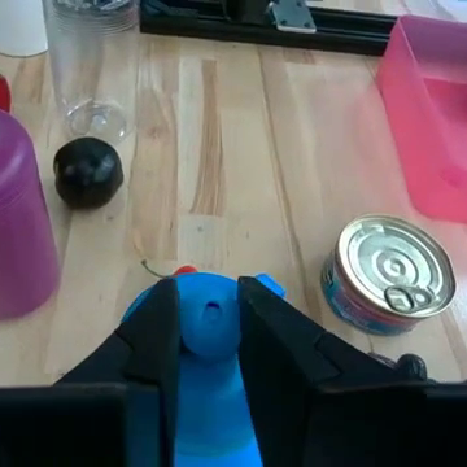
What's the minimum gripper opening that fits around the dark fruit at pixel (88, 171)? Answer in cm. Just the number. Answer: 5.2
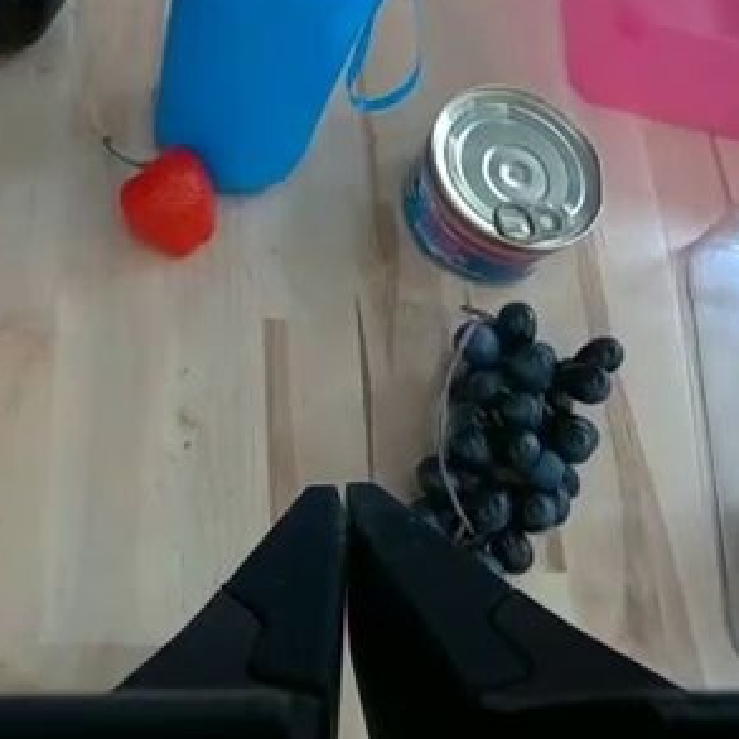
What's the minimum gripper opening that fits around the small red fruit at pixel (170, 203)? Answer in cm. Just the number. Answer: 4.0
